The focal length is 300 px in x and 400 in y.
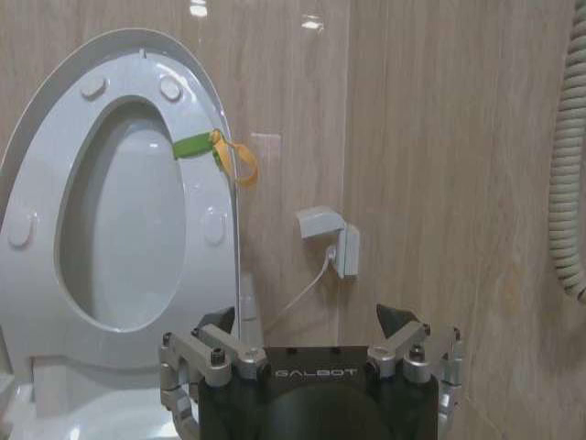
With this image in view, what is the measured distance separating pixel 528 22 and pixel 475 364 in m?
0.298

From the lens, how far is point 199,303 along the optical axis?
45.8cm

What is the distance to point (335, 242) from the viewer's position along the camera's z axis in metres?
0.835

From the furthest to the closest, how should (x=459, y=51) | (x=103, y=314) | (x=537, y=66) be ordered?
(x=103, y=314)
(x=459, y=51)
(x=537, y=66)

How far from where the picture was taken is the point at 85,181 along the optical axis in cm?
51.7

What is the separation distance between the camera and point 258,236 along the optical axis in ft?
2.787

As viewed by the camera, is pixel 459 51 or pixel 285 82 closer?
pixel 459 51

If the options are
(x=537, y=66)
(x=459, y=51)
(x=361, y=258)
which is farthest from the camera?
(x=361, y=258)

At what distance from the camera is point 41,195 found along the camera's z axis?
18.60 inches

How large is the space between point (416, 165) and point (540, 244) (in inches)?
9.60

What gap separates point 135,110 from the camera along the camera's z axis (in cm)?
53.7

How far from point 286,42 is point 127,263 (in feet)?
1.946

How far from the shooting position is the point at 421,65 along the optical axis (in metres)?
0.503

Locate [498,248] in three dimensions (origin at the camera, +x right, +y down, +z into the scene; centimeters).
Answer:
(23.6, 1.8, 34.1)

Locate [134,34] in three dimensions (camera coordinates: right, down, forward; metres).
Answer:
(-0.303, -0.274, 0.555)

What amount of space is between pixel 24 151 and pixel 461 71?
2.267 feet

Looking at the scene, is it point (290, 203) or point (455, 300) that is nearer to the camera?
point (455, 300)

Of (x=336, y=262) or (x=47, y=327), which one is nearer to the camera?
(x=47, y=327)

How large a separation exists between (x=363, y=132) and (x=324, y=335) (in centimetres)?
44.0

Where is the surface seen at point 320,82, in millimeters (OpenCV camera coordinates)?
(75, -313, 846)

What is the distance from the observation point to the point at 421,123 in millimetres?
500

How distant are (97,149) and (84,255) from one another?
14.1 centimetres

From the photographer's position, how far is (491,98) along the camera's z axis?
0.356m
